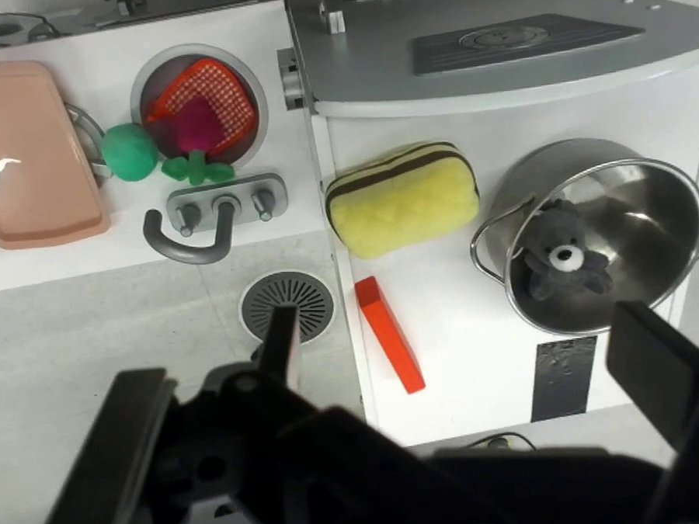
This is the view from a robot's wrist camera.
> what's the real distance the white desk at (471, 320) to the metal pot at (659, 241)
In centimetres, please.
13.7 cm
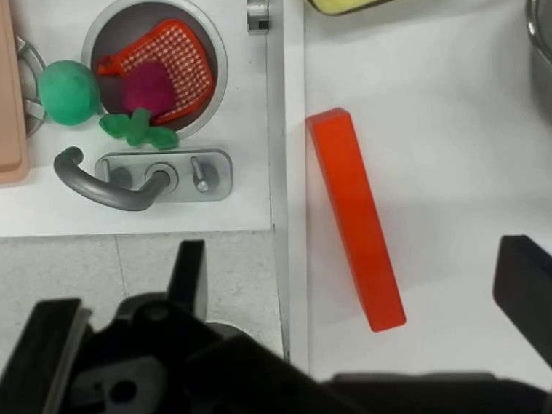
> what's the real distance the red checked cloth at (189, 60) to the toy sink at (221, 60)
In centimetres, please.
4.6 cm
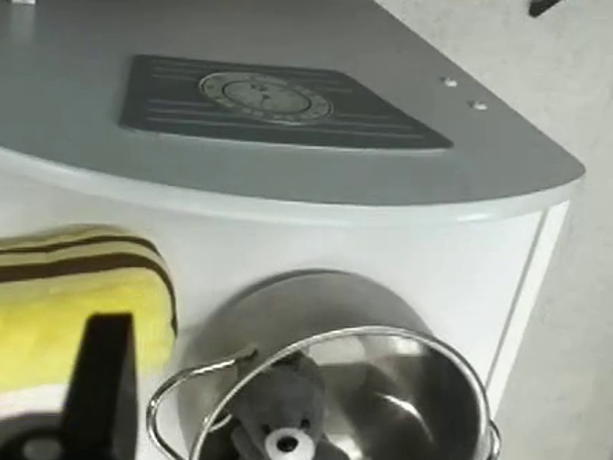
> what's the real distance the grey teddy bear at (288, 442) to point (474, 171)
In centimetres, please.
13.2 cm
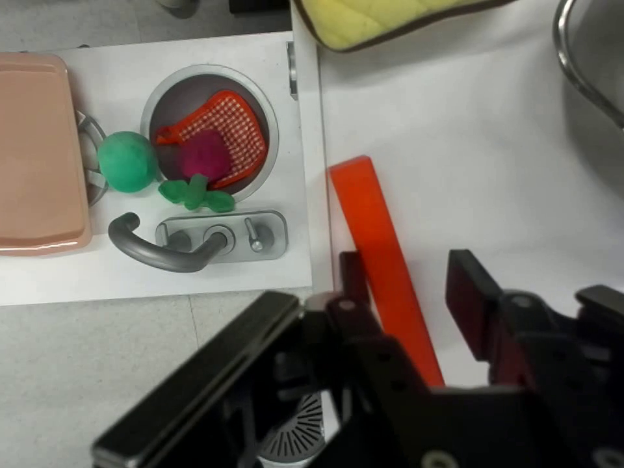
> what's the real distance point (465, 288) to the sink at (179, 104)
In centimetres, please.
51.3 cm
